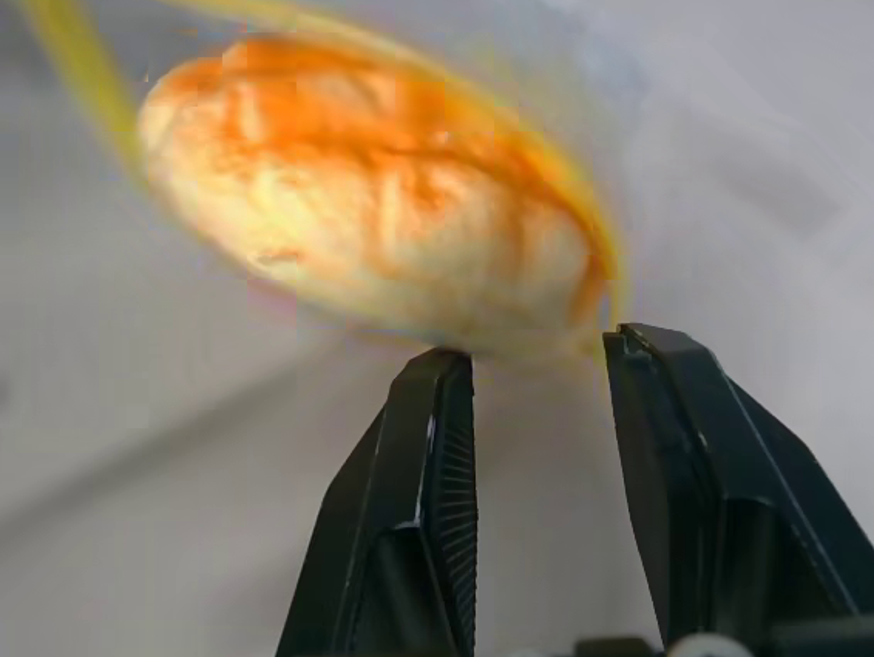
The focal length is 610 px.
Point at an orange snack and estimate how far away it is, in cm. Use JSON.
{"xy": [392, 200], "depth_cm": 7.7}
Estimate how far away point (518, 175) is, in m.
0.085
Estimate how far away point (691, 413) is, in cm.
6.7
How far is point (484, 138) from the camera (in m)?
0.085
